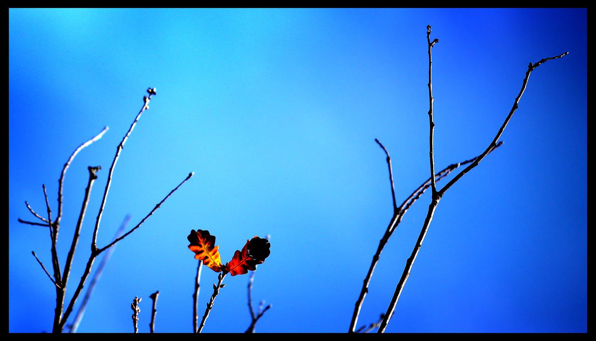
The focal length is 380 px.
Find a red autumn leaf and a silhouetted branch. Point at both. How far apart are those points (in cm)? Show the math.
Red autumn leaf: at (249, 256), depth ≈ 54.8 cm
Silhouetted branch: at (449, 185), depth ≈ 49.0 cm
Offset across the image ≈ 28.3 cm
Depth offset = 54.8 - 49.0 = 5.8 cm
Total distance = √(offset across the image² + depth offset²) = √(28.3² + 5.8²) = 28.9 cm
